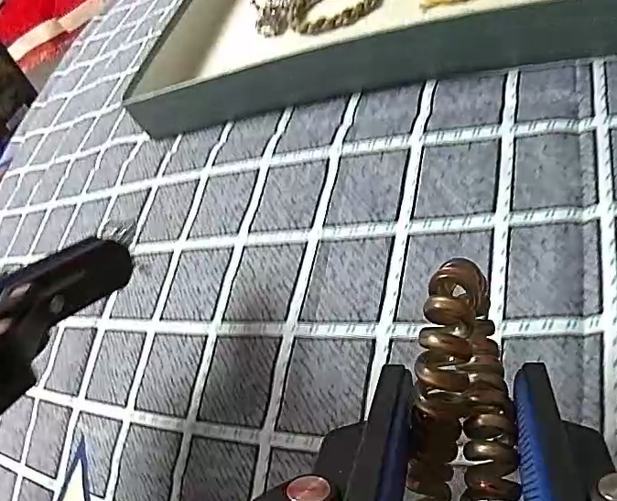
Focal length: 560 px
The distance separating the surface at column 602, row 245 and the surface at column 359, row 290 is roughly 91 mm.
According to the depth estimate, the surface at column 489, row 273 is 189 mm from the camera.
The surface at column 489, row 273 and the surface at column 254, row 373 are 97 mm apart.
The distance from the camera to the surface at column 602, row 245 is 171 mm.
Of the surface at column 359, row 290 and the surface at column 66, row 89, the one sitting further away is the surface at column 66, row 89.
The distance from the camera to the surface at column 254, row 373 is 216 mm.
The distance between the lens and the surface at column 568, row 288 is 170 mm.
